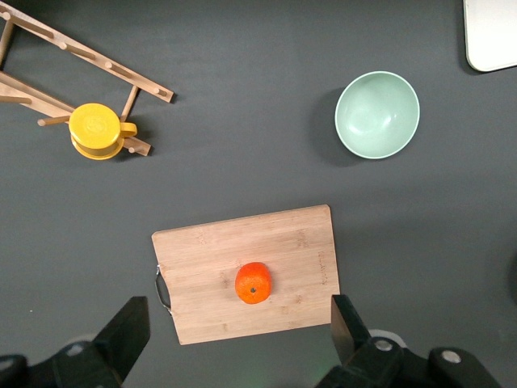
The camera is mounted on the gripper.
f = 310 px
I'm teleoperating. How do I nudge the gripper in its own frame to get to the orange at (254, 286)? 0.2 cm to the left / 12.3 cm down / 36.3 cm forward
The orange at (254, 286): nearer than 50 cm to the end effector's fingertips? yes
